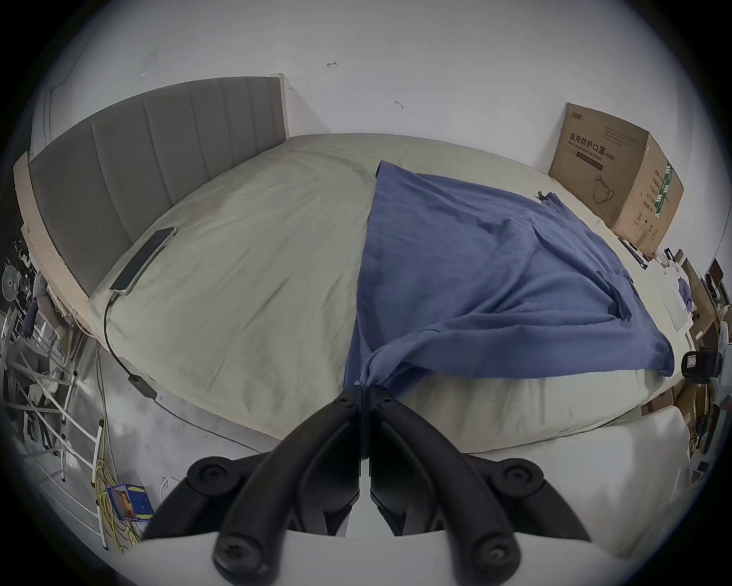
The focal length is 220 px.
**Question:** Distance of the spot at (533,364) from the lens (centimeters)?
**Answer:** I'd estimate 13.9 cm.

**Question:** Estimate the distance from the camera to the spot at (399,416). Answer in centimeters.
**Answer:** 7.5 cm.

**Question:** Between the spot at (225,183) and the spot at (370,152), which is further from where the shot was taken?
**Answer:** The spot at (370,152) is the farther one.

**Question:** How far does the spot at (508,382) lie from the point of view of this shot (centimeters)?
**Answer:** I'd say 15.3 cm.

